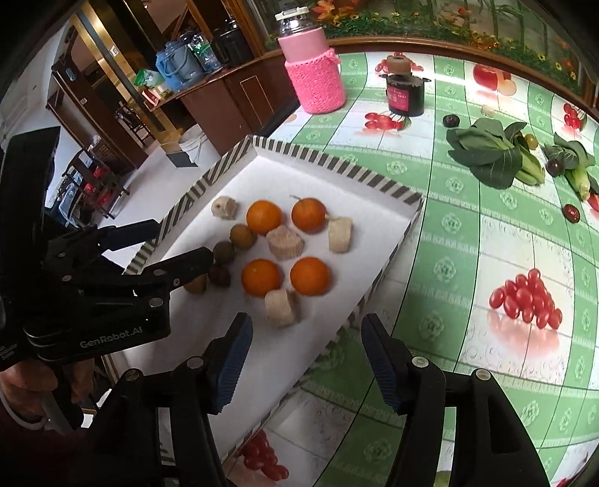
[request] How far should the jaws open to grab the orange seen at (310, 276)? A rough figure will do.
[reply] Around 3 cm
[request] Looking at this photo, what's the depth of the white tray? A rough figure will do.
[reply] Around 27 cm
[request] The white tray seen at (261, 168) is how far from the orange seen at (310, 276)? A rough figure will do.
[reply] Around 18 cm
